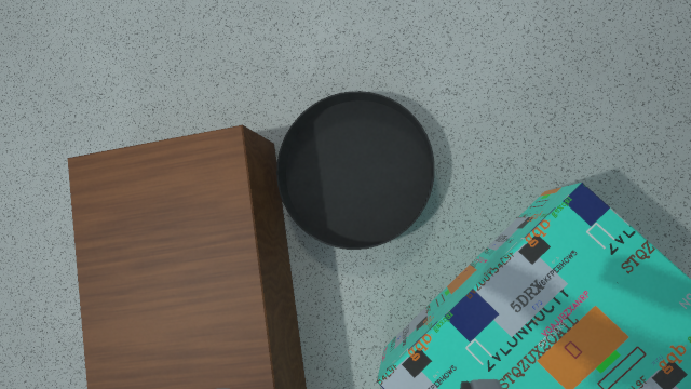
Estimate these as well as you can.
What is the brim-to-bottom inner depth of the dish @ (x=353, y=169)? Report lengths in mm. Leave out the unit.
16
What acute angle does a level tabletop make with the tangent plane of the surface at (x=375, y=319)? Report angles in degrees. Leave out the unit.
0
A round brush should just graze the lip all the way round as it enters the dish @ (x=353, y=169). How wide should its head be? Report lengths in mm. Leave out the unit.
96
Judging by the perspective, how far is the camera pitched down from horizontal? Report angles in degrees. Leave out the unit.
80
